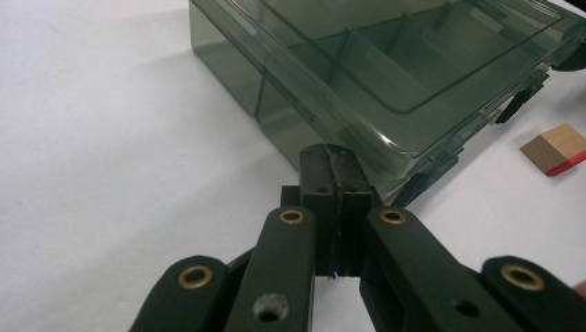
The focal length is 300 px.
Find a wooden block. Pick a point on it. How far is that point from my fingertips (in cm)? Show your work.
Where the fingertips would meet: at (319, 171), depth ≈ 11.2 cm
Wooden block: at (554, 150), depth ≈ 17.3 cm
Forward = object depth - fingertip depth = 17.3 - 11.2 = 6.1 cm
Right of the fingertips ≈ 14.3 cm
Down from the fingertips ≈ -1.1 cm
Distance = √(forward² + right² + down²) = √(6.1² + 14.3² + (-1.1)²) = 15.6 cm
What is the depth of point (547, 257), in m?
0.145
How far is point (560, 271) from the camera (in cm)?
14.2
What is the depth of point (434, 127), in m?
0.110
